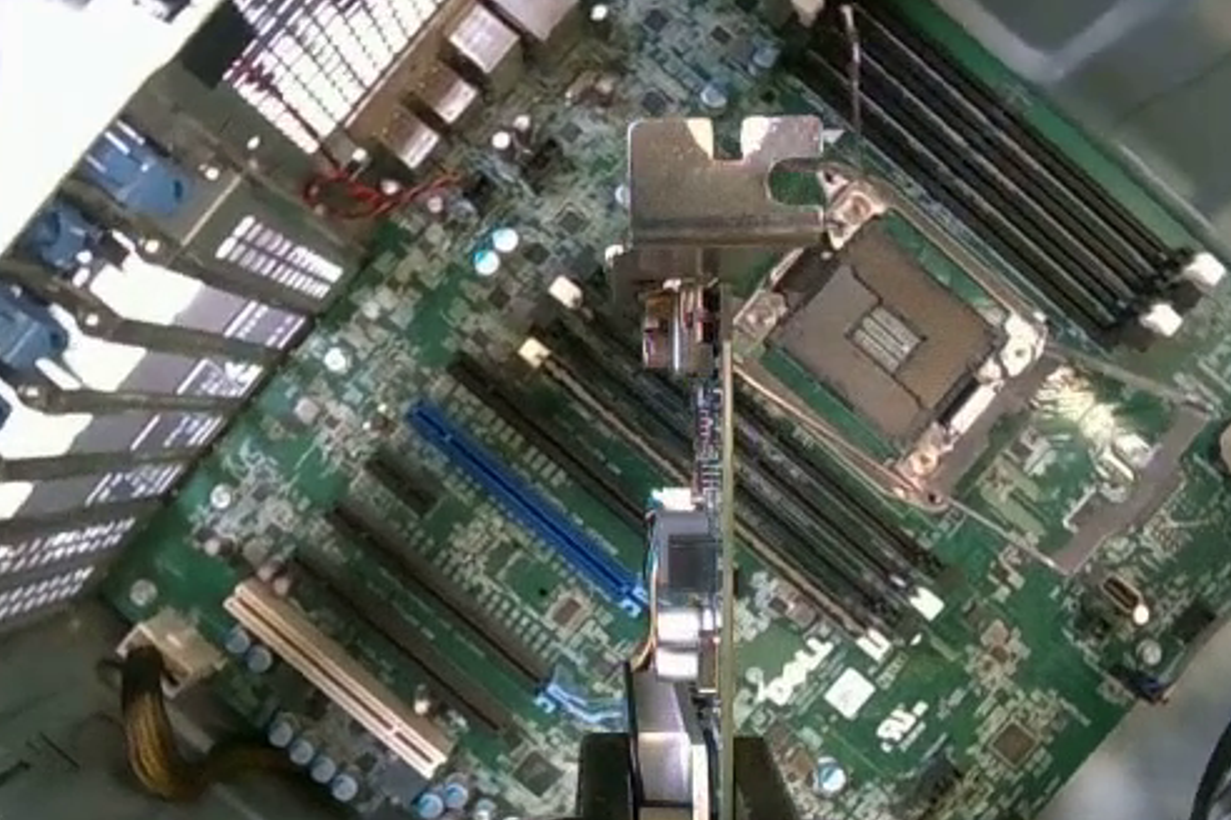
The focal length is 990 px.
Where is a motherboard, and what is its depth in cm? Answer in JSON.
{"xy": [1029, 428], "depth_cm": 31.7}
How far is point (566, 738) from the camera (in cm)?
32.3
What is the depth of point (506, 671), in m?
0.317
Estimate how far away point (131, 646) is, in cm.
30.0
